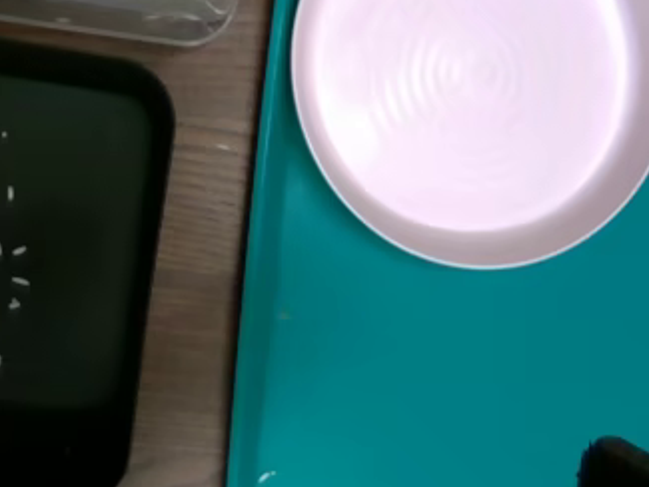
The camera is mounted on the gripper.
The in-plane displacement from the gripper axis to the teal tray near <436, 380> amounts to 82 millimeters right and 136 millimeters down.
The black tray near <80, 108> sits 229 millimeters from the gripper's fingertips.
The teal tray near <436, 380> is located 246 millimeters from the end effector's fingertips.
